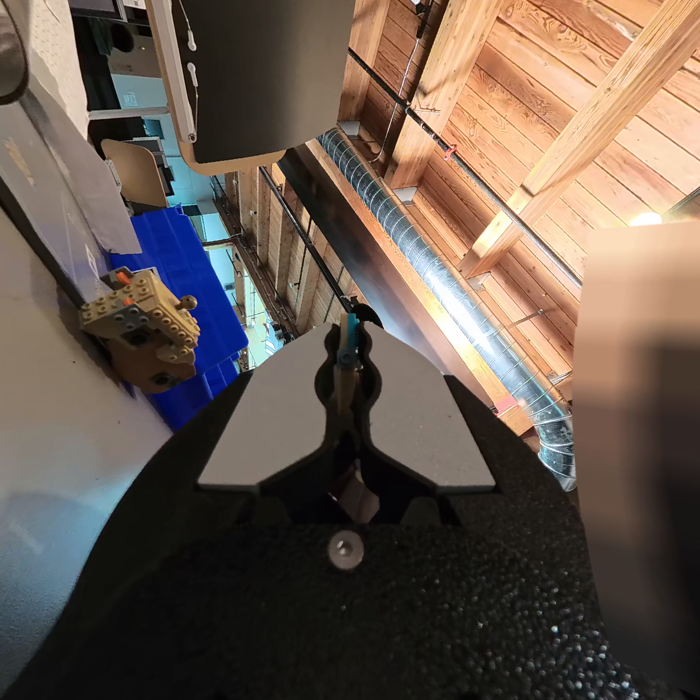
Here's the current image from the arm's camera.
Which of pixel (344,695) and pixel (654,162) is the camera farther from?
=> pixel (654,162)
Between pixel (529,107) and pixel (529,504), what's closest to the camera?
=> pixel (529,504)
What's the camera's distance to pixel (602,7)? Roughly is fine. Spell it out.
=> five feet
